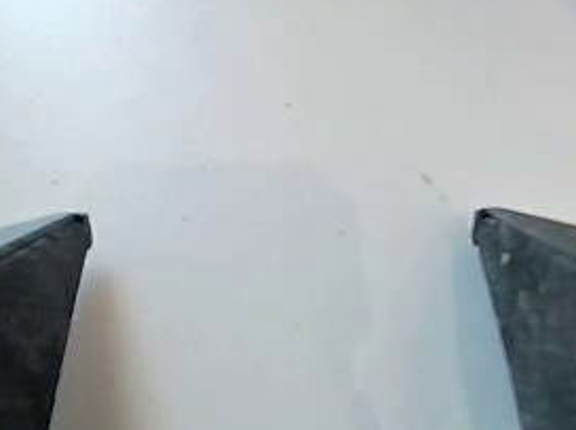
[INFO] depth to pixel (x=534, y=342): 0.081 m.
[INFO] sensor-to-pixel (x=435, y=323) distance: 0.093 m.
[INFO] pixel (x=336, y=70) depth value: 0.115 m.
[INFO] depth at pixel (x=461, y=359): 0.090 m.
